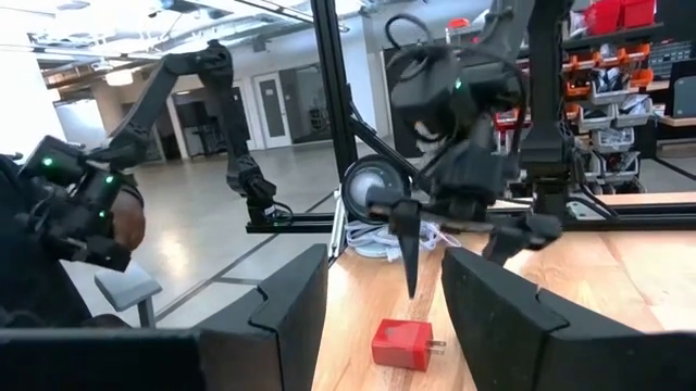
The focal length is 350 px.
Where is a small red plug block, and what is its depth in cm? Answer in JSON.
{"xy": [405, 343], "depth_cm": 35.5}
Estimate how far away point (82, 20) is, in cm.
437.5
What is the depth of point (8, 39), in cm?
408.0
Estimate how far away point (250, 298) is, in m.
0.069
